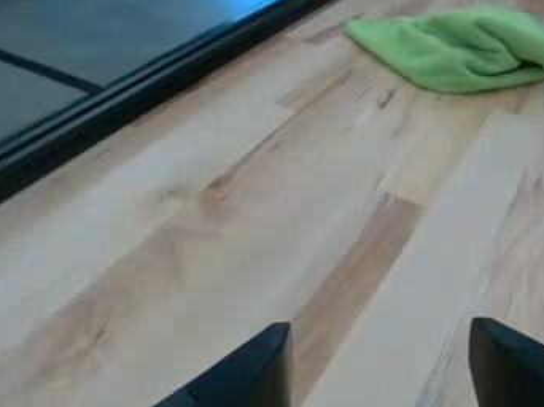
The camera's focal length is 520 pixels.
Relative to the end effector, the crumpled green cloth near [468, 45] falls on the right.
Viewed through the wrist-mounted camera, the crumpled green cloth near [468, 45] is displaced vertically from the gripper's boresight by 2.8 inches up.
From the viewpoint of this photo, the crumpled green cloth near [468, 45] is 16.8 inches away.
